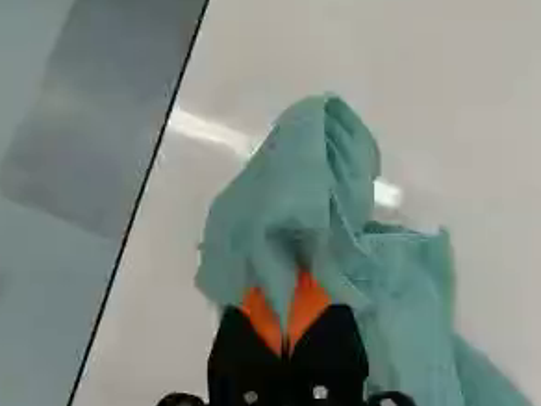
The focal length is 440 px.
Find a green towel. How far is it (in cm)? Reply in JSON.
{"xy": [295, 208], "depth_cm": 18.8}
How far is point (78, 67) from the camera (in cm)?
108.8
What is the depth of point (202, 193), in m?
0.27
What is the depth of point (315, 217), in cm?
18.8
